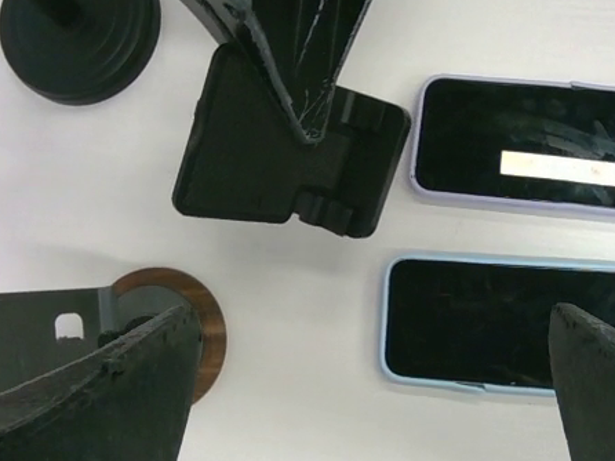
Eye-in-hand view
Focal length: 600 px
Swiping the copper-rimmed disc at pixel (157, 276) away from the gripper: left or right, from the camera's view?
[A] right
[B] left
[B] left
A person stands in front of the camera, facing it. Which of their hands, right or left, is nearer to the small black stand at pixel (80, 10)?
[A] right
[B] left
[A] right
